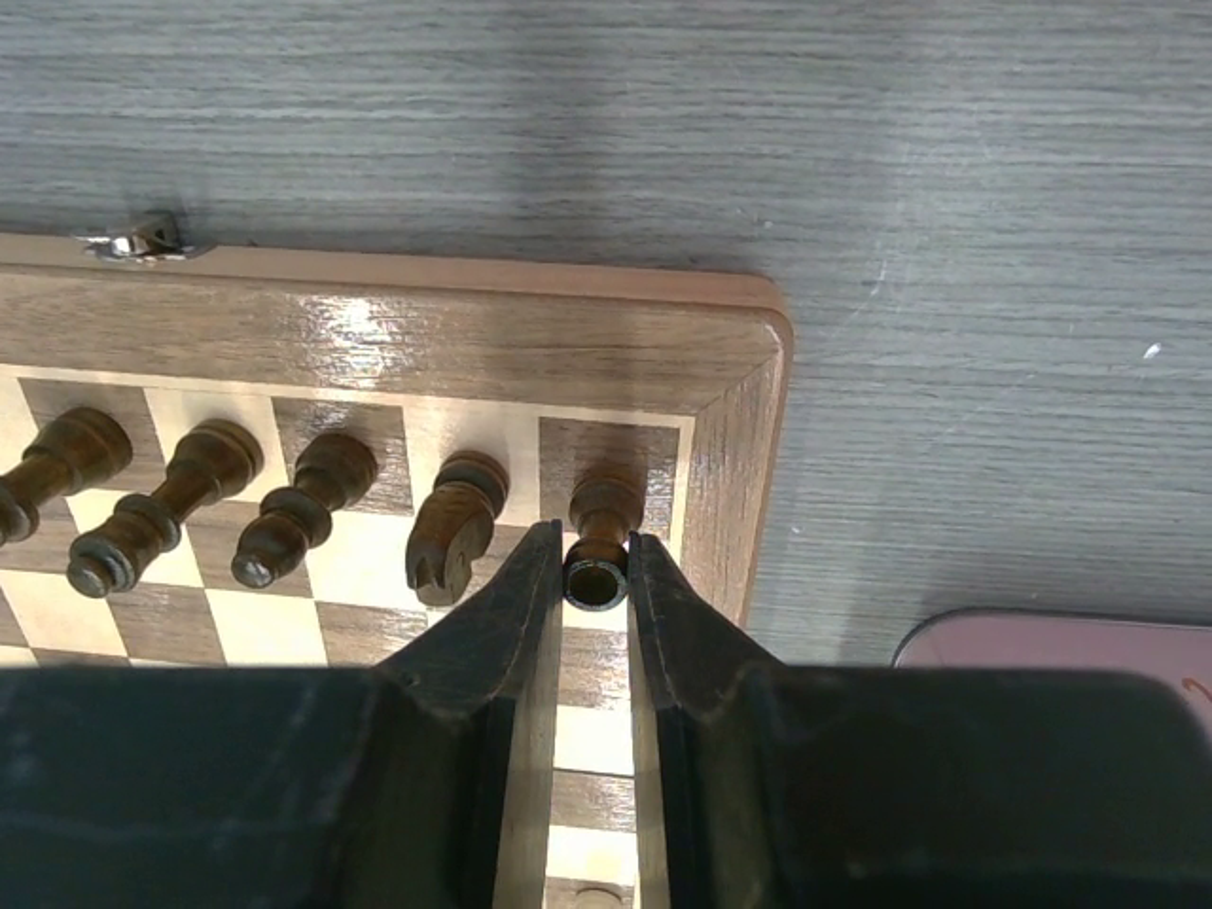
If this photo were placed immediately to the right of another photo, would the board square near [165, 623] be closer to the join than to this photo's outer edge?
yes
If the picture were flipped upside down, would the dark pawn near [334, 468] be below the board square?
yes
